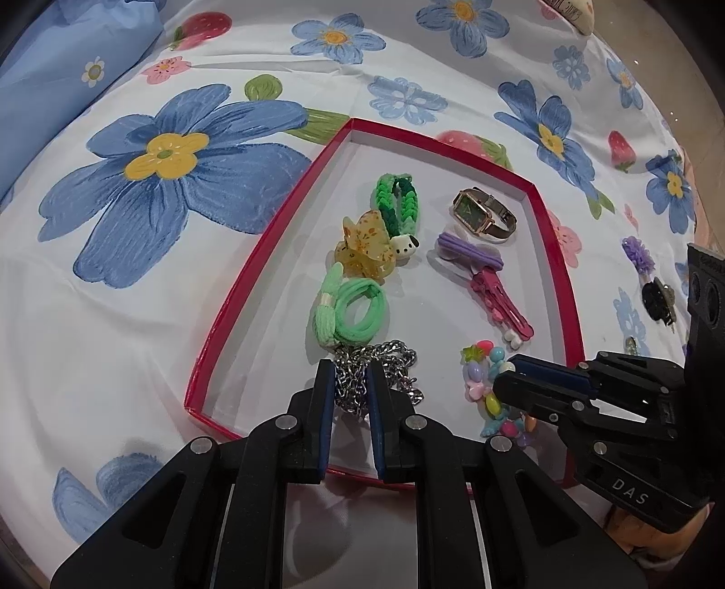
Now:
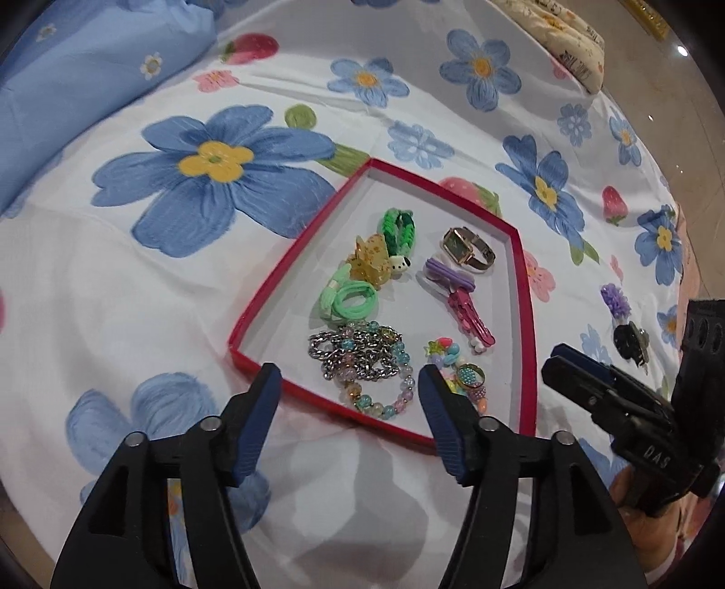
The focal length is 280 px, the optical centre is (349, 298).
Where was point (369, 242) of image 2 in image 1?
[361, 223]
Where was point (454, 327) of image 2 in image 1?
[482, 318]
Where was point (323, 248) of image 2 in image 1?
[302, 239]
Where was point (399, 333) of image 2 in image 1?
[416, 342]
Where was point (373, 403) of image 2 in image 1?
hidden
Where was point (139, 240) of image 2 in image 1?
[82, 276]
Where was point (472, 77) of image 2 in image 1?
[454, 22]
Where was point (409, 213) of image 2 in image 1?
[407, 178]
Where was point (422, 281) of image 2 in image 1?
[436, 262]
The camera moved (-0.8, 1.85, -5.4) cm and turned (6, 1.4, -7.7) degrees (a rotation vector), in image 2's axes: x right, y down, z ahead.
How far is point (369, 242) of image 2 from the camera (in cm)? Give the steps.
Match in image 1: (361, 223)
Lens distortion: small
With the camera's turn undone = (361, 223) rotated by (-6, -1.4, 7.7) degrees = (362, 255)
Parallax in y = 255 - 242 = 13 px
Pixels from centre = 255 - 298 = -43 px
Depth = (focal length · move down - pixels from centre · move ahead) / parallax = (280 · 1.85 - (-43) · (-5.4)) / 13 = (518 - 232.2) / 13 = 285.8 / 13 = 22.0 cm
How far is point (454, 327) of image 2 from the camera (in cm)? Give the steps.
Match in image 1: (482, 318)
Lens distortion: too large to triangulate
Depth by eye ≈ 22.1 cm
